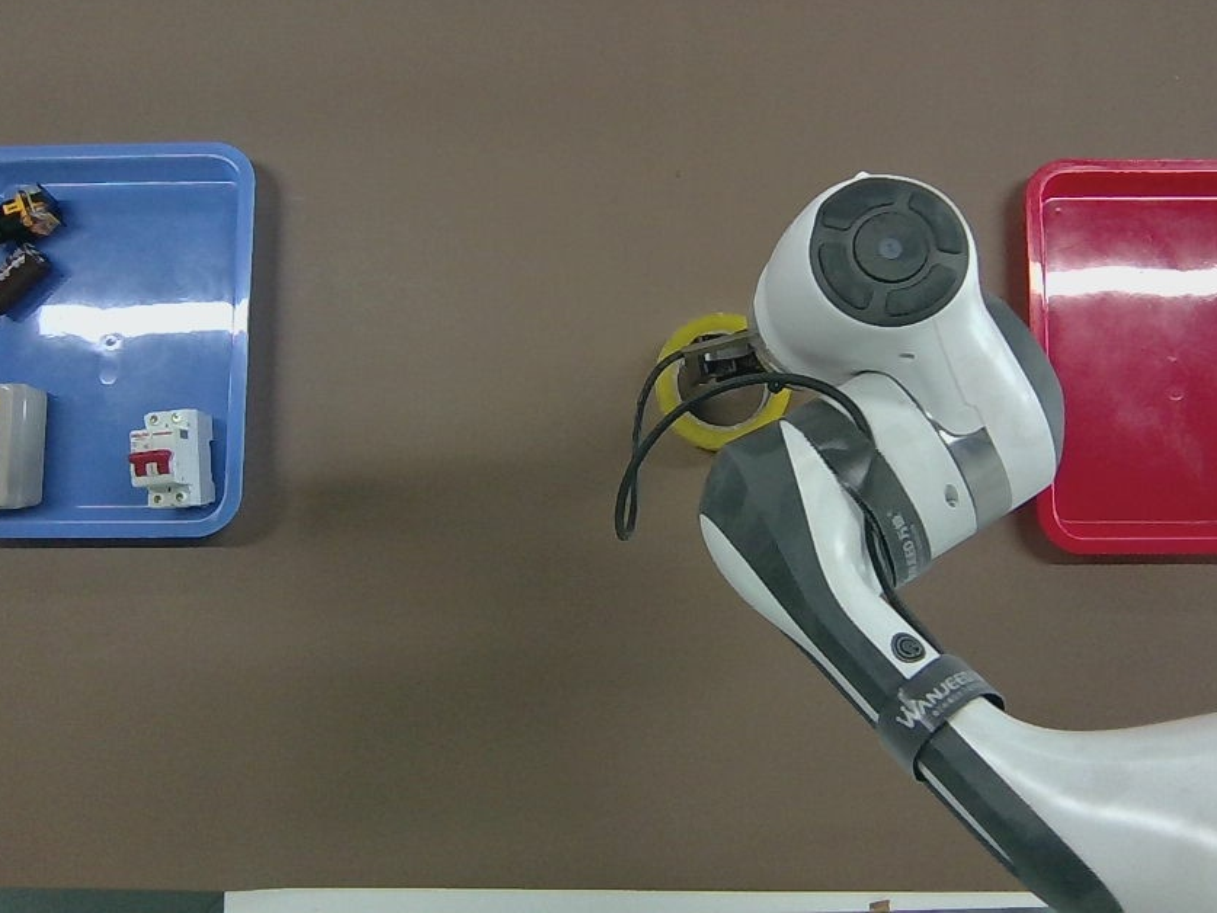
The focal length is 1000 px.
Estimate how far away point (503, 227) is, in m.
0.876
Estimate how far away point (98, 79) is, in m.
0.885
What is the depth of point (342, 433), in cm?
85.1
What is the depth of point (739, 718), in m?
0.831
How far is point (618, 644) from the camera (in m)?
0.838
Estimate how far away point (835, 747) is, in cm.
82.4
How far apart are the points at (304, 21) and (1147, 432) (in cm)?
82.1
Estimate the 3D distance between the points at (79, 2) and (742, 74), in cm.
59.9
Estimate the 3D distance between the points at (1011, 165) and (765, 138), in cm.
21.8
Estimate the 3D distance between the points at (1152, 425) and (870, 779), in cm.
38.2
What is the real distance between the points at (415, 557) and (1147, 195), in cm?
70.5
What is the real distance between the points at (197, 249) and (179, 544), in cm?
25.4
